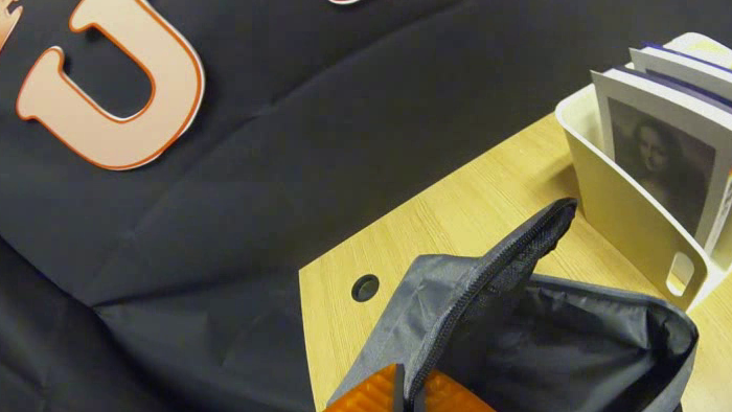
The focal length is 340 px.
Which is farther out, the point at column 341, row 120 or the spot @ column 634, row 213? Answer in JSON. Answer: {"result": "point at column 341, row 120"}
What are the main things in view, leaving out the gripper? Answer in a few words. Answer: grey bag, wooden table, cream bin, books or cards, black cloth, letter U
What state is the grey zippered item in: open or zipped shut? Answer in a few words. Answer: unzipped and open
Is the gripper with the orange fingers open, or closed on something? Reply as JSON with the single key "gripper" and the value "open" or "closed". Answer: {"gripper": "closed"}
